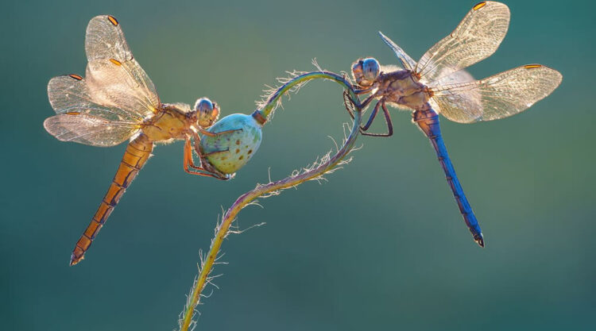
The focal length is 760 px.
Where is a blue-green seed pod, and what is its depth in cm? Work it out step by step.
Position in the image: (232, 142)
Edge pixels: (211, 164), (254, 119)
Size in pixels = √((254 - 211)² + (164 - 119)²) = 62 px
Actual size ≈ 1.3 cm
Depth = focal length · actual size / size in pixels = 760 · 1.3 / 62 = 15.9 cm
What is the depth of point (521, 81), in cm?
20.3
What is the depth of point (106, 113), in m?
0.189
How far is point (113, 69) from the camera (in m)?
0.187
